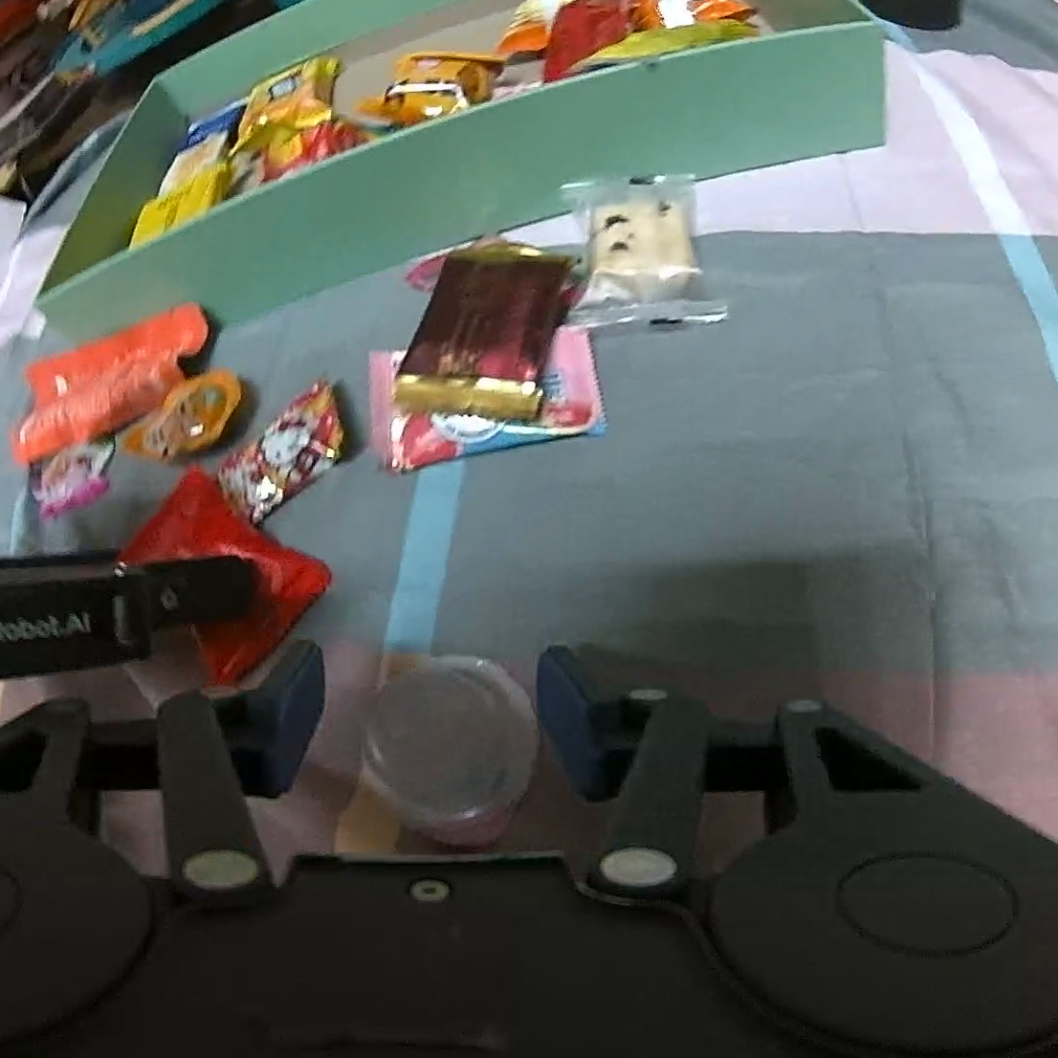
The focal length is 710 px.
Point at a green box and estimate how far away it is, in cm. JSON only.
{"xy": [790, 93], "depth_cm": 20.8}
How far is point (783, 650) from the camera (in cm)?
16.2
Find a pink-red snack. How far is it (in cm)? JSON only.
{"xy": [296, 451], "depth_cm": 24.4}
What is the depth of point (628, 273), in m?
0.220
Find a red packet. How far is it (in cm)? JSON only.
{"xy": [195, 524], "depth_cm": 23.2}
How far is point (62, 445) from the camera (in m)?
0.307
